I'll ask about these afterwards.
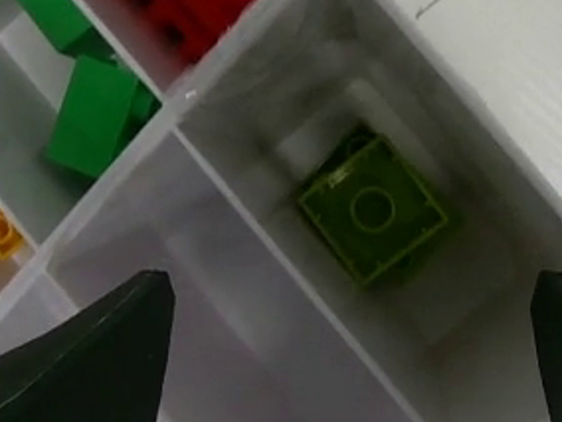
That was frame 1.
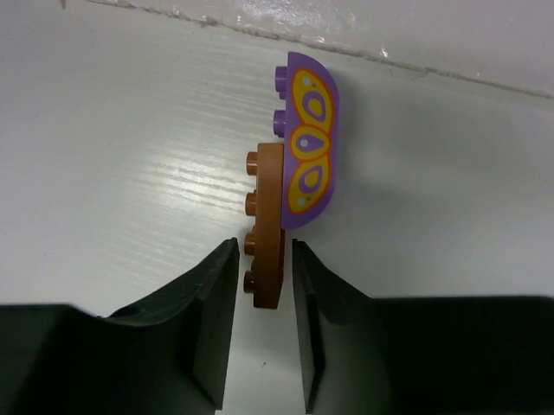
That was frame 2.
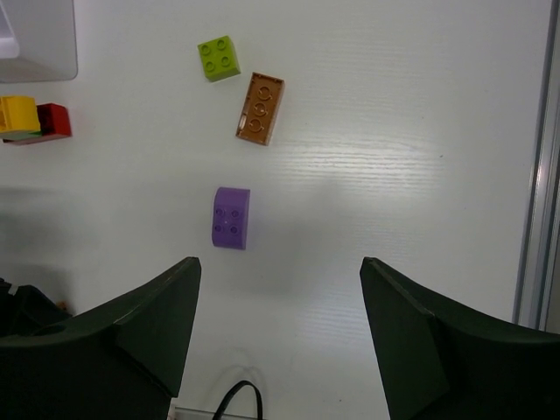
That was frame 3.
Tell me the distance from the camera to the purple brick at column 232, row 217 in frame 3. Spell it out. Thirteen inches
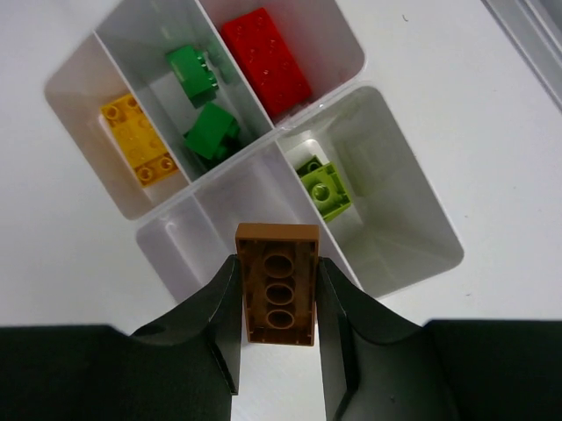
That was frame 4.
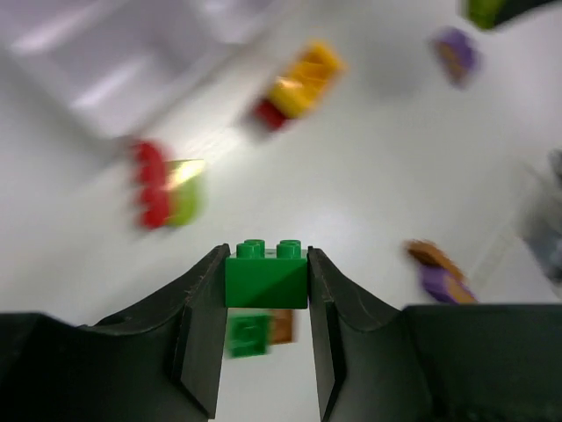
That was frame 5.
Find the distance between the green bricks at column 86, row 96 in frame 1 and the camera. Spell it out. Nine inches
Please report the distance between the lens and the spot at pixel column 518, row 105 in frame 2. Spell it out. Six inches
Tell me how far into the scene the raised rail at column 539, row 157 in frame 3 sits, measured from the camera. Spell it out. Twelve inches
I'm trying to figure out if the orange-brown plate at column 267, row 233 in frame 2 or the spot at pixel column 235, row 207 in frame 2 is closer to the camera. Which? The orange-brown plate at column 267, row 233 in frame 2
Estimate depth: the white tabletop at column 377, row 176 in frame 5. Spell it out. Fourteen inches
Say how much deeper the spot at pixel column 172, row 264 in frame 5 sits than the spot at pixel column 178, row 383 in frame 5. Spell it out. Eight inches
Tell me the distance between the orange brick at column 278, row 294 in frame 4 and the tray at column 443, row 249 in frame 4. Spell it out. Four inches
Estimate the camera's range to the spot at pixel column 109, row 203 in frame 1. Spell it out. Seven inches
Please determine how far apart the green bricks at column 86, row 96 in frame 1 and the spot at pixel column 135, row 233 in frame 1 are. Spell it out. Two inches
